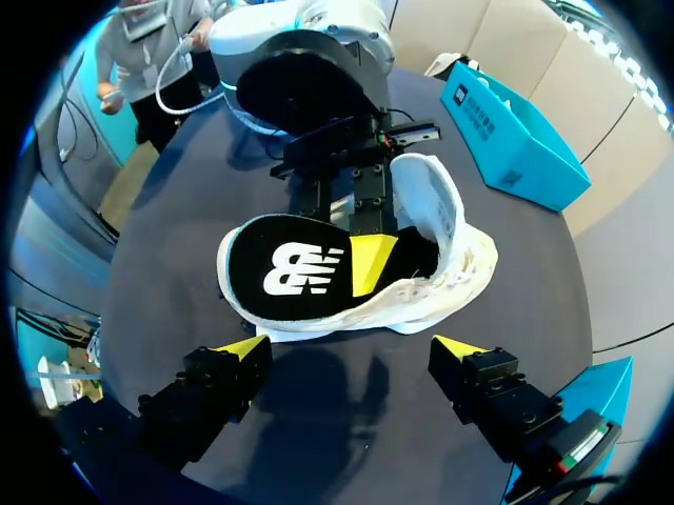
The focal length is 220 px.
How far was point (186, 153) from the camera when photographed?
0.942ft

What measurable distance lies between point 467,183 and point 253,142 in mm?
375

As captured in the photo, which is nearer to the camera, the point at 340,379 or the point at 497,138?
the point at 340,379

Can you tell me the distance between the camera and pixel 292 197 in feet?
0.900

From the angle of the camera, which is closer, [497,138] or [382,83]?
[382,83]

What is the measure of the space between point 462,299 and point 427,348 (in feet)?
0.228

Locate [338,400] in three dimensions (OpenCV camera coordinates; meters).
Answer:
(-0.014, 0.143, 0.192)

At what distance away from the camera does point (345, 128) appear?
12.6cm

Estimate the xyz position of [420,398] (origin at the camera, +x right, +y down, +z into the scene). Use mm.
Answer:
(75, 153, 201)

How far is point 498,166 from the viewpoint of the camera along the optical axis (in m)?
0.312

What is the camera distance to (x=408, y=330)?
0.220 meters

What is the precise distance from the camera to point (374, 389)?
200mm

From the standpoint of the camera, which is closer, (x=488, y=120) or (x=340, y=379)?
(x=340, y=379)

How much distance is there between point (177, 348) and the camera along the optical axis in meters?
0.180

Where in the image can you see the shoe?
(455, 276)

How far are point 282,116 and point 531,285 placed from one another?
0.404 metres

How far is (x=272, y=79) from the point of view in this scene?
0.081 m

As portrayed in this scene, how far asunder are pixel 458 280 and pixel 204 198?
33.4 cm
